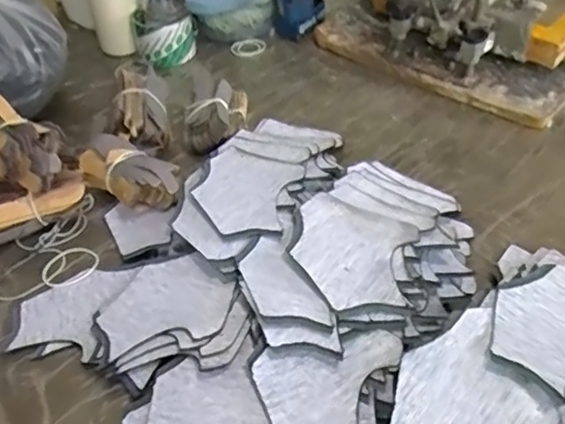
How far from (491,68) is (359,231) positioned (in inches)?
13.95

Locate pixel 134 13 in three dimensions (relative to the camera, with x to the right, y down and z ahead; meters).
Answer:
(-0.203, -0.273, 0.784)

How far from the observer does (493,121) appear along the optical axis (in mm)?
661

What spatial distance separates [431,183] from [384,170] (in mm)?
50

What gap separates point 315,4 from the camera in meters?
0.811

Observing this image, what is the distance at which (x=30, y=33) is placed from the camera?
623mm

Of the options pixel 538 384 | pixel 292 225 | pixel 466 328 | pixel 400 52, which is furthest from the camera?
pixel 400 52

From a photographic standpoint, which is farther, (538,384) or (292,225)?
(292,225)

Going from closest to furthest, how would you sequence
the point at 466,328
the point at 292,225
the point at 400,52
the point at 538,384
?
the point at 538,384 → the point at 466,328 → the point at 292,225 → the point at 400,52

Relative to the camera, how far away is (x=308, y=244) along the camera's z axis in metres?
0.472

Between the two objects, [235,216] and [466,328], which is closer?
[466,328]

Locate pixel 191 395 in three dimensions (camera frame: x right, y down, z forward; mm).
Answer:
(-66, 134, 417)

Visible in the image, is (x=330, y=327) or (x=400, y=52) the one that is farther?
(x=400, y=52)

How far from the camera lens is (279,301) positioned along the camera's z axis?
1.433 feet

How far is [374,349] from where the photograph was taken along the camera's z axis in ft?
1.336

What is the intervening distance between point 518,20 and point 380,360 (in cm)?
46.7

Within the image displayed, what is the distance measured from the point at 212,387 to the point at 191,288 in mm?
93

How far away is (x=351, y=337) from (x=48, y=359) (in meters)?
0.243

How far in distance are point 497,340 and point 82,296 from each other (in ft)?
1.122

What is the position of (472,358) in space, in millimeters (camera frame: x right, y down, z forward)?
(137, 106, 412)

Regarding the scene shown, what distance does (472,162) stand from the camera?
0.614 m

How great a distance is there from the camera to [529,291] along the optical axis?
44.8 cm

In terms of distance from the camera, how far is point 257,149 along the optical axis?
58.4cm
